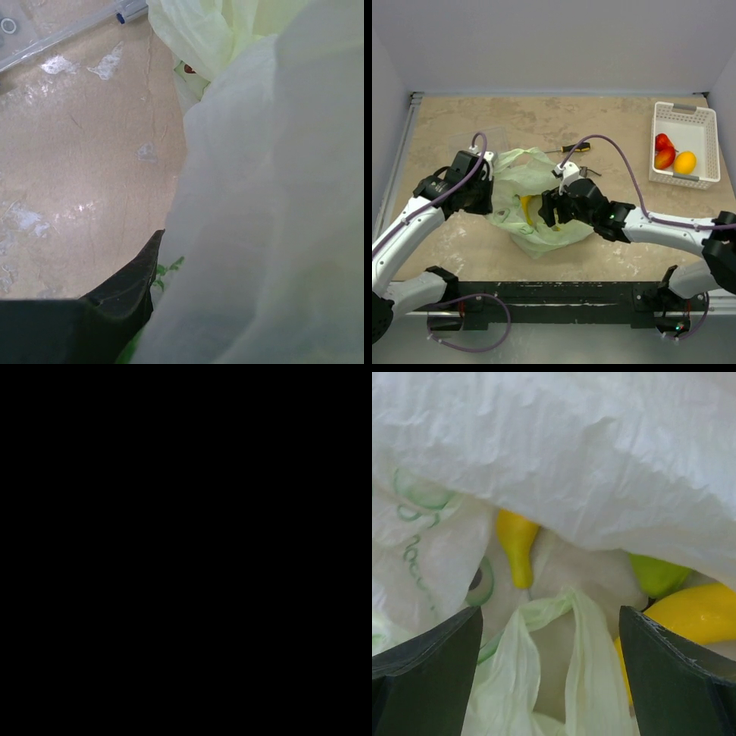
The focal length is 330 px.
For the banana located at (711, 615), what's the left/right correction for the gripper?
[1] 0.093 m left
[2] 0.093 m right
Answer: [2]
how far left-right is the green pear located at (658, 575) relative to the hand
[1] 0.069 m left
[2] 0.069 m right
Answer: [2]
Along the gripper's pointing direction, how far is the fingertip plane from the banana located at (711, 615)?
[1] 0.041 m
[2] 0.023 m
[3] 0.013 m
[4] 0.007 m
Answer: [2]
